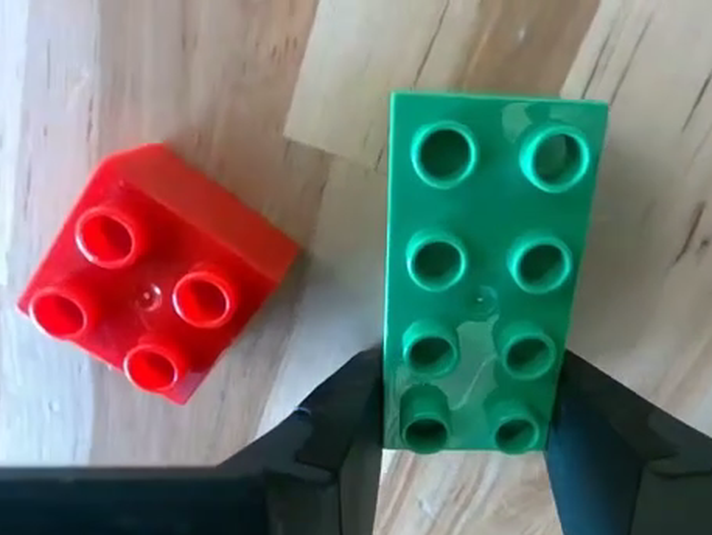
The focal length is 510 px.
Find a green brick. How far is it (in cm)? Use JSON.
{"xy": [488, 269], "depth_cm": 7.9}
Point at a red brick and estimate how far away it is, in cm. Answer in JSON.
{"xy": [153, 269], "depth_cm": 7.9}
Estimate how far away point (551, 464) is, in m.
0.090
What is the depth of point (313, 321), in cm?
10.5
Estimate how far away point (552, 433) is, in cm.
8.9
